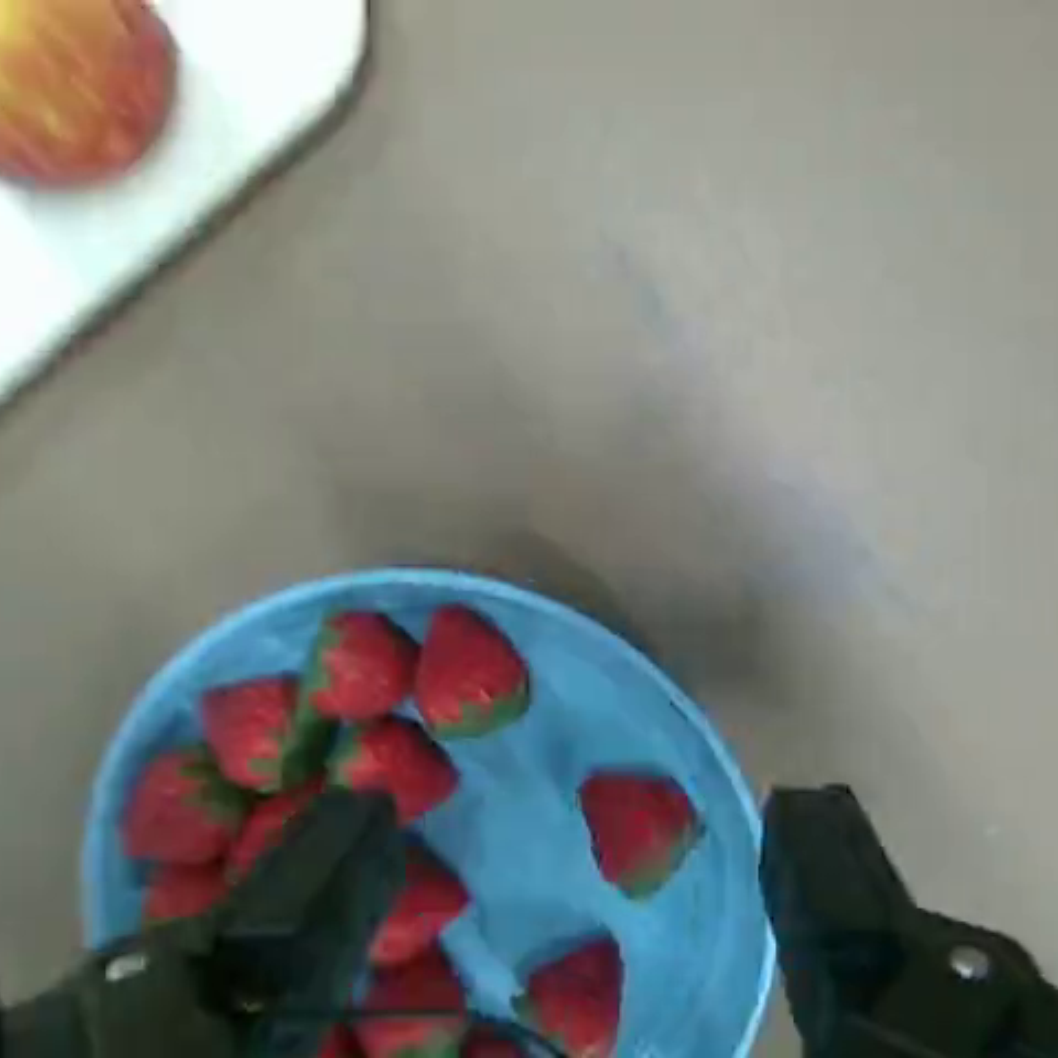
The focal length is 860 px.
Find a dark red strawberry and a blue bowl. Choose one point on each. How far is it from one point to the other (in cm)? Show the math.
Dark red strawberry: pixel (186, 814), depth ≈ 23.4 cm
Blue bowl: pixel (695, 946), depth ≈ 25.3 cm
Difference across the image ≈ 14.9 cm
Depth difference = 25.3 - 23.4 = 1.9 cm
Distance = √(difference across the image² + depth difference²) = √(14.9² + 1.9²) = 15.0 cm
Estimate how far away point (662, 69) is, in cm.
22.9
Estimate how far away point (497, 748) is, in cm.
25.2
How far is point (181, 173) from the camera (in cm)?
23.8
